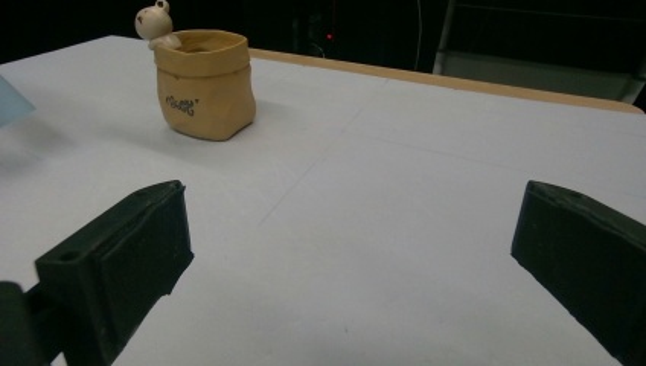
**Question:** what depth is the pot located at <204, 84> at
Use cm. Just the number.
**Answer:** 25.9

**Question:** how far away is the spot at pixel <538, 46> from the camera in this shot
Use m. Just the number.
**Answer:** 1.378

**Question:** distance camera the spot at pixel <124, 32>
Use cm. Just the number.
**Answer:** 126.9

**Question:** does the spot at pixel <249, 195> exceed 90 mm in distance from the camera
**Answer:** yes

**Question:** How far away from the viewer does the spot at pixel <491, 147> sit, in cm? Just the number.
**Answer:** 27.9

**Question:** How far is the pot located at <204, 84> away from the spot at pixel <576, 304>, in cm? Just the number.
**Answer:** 26.0

